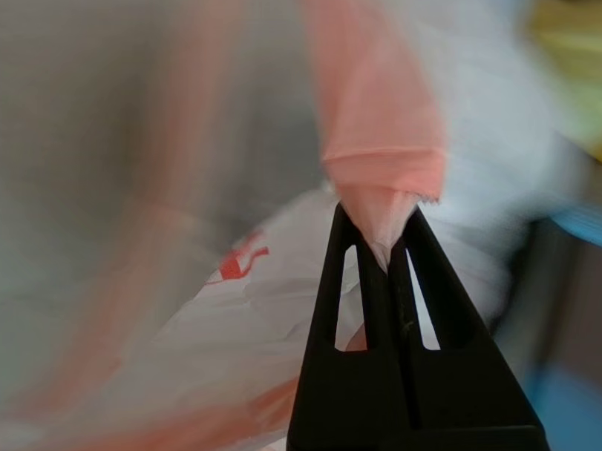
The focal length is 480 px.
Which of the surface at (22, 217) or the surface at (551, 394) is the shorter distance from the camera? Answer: The surface at (22, 217).
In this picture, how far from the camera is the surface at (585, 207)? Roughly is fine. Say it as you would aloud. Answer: Seventy-six centimetres.
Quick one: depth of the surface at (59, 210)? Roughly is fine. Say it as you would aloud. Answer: Forty-three centimetres.
